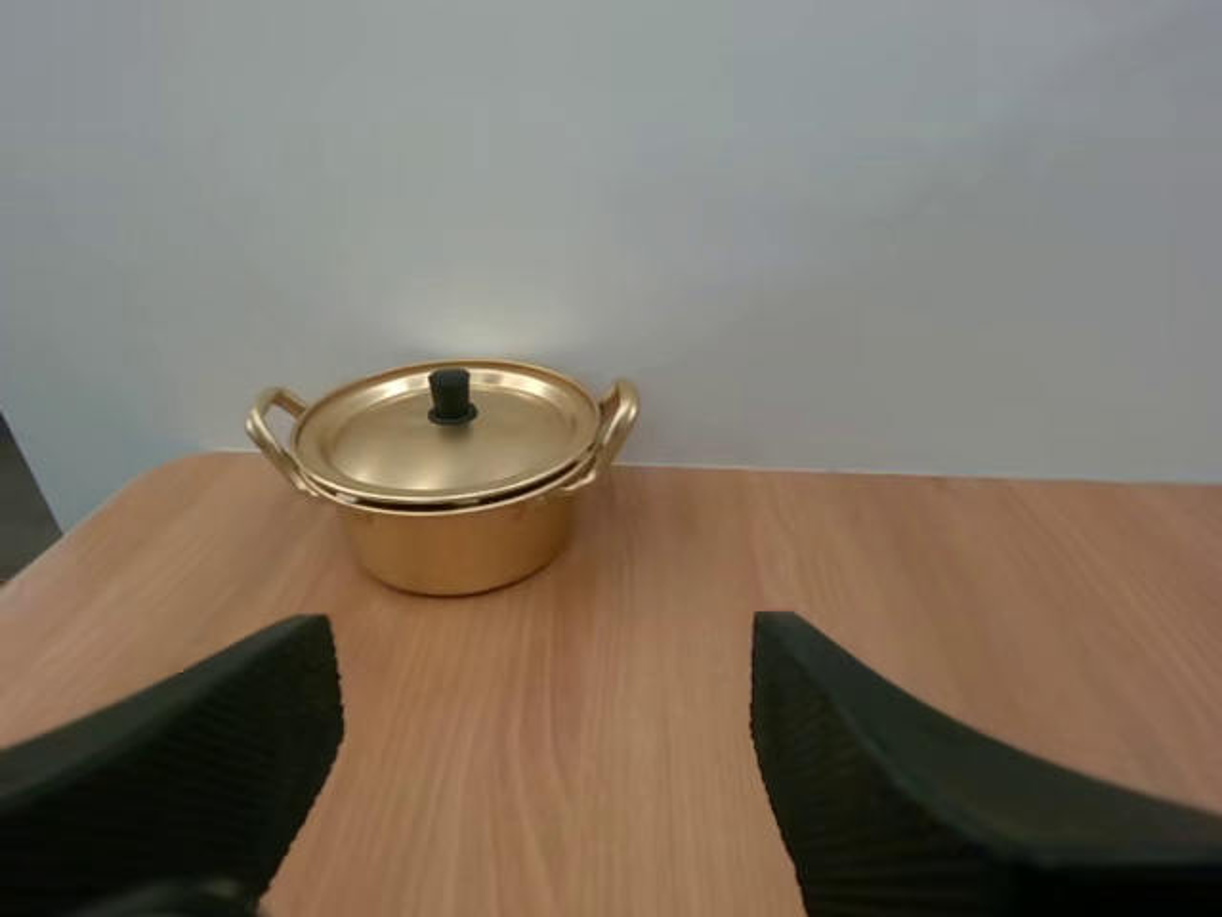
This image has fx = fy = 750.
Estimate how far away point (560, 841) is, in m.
0.280
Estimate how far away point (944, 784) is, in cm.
6.4
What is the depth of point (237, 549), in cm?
44.0
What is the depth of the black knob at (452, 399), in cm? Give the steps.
Real span ≈ 3.1 cm
Opposite edges: (452, 367), (452, 425)
Span in the image = 425 - 367 = 58 px
Distance = focal length × real span / span in the image = 750 × 3.1 / 58 = 40.1 cm
